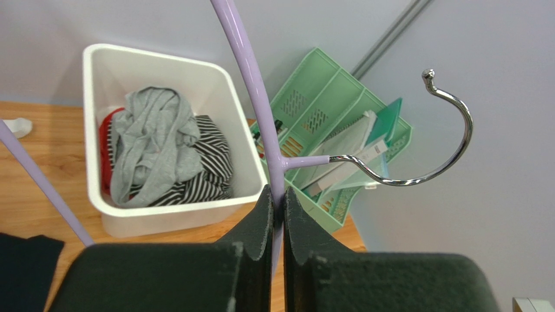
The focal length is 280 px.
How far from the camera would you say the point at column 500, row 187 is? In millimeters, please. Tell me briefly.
About 572mm.
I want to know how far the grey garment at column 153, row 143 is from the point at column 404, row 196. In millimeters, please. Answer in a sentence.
The distance is about 615mm.
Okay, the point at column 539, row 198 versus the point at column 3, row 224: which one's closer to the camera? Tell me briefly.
The point at column 3, row 224.
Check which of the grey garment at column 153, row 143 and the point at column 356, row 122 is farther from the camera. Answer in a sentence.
The more distant is the point at column 356, row 122.
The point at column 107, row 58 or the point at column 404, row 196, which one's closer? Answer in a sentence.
The point at column 107, row 58 is nearer the lens.
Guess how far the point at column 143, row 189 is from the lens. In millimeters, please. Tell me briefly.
Around 446mm.
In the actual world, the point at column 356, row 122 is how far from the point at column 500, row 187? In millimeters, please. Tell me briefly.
Best guess: 335mm.
